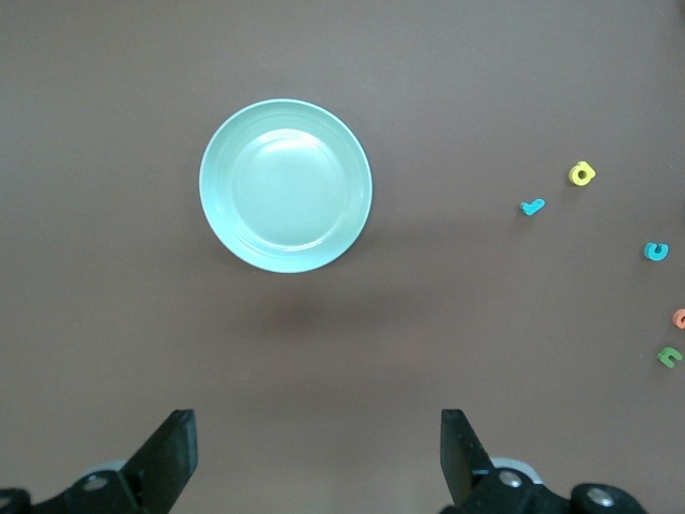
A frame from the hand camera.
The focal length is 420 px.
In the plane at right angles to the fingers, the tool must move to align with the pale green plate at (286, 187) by 2.4 inches to the left and 4.7 inches up.
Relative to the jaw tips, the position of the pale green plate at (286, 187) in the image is higher.
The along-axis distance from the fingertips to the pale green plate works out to 13.4 inches.
